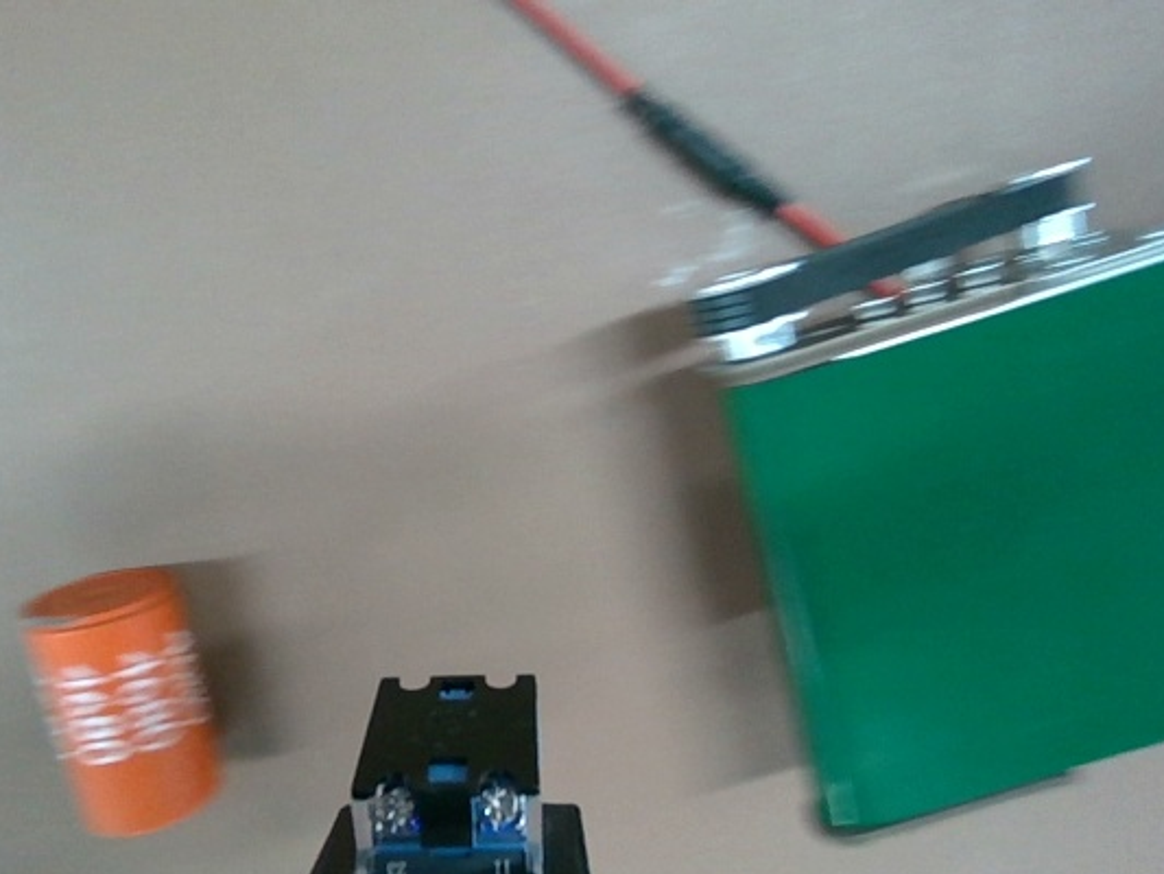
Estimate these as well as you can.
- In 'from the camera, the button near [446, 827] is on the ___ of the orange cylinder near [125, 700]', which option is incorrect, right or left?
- Left
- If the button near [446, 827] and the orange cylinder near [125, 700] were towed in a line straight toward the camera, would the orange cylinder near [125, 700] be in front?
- No
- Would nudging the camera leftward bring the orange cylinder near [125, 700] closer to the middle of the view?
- Yes
